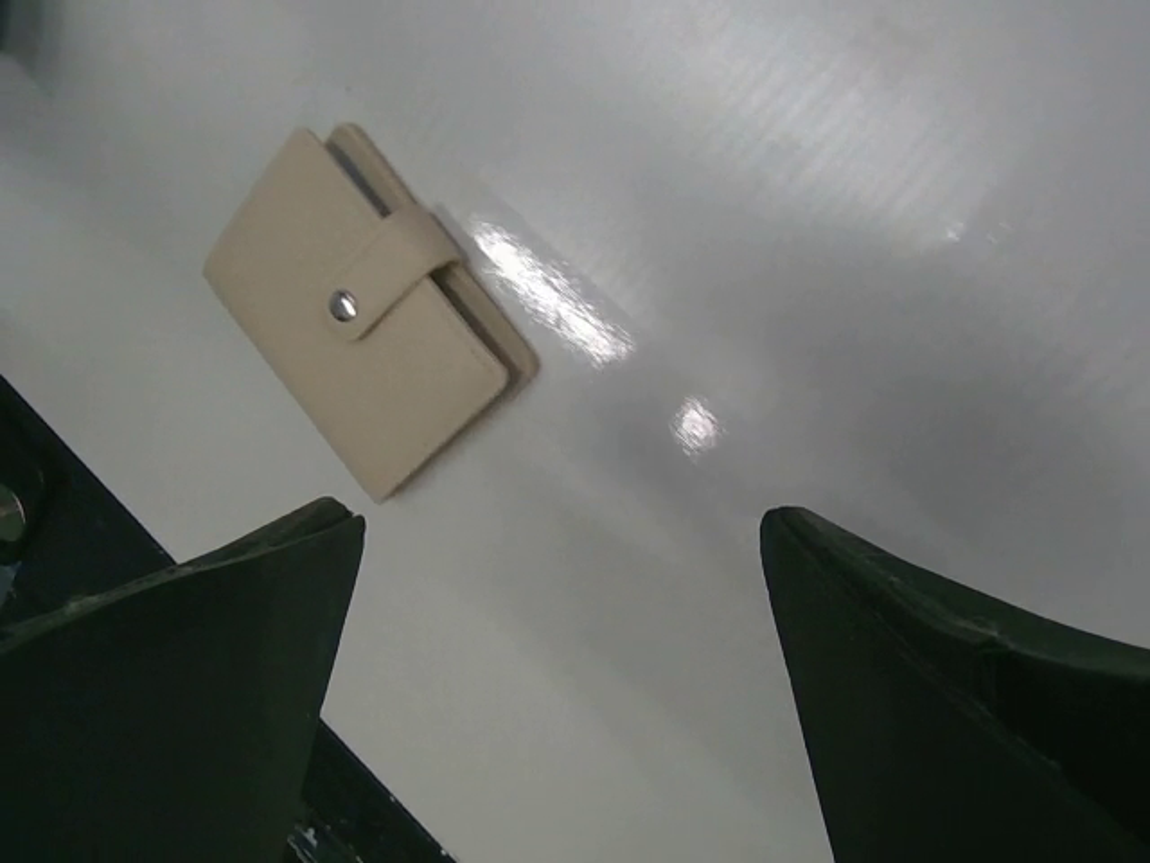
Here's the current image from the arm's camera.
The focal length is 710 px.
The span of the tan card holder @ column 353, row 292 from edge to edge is 4.3 in.
